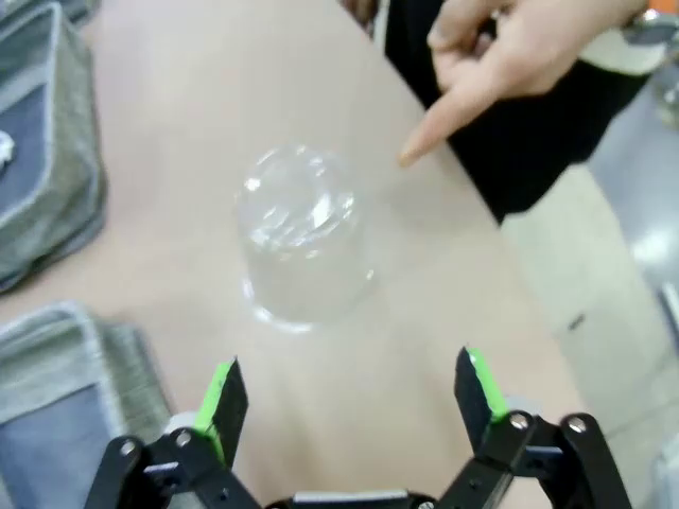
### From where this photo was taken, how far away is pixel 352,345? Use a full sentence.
Pixel 352,345 is at a depth of 0.251 metres.

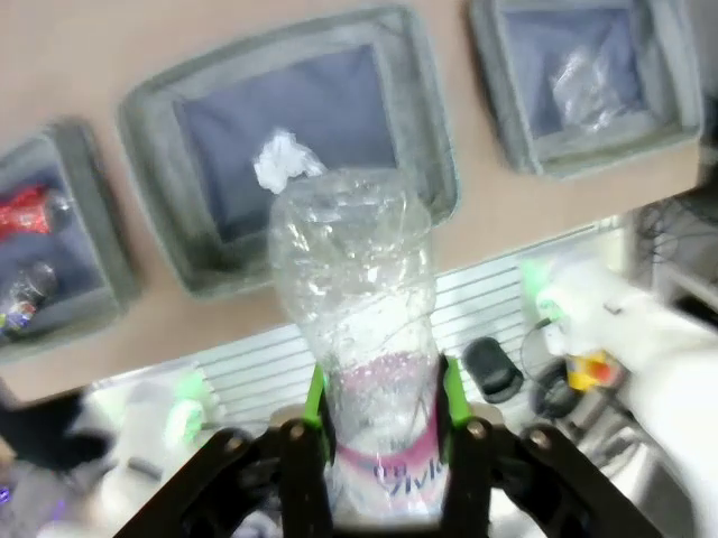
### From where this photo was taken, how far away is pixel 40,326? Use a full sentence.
Pixel 40,326 is at a depth of 0.417 metres.

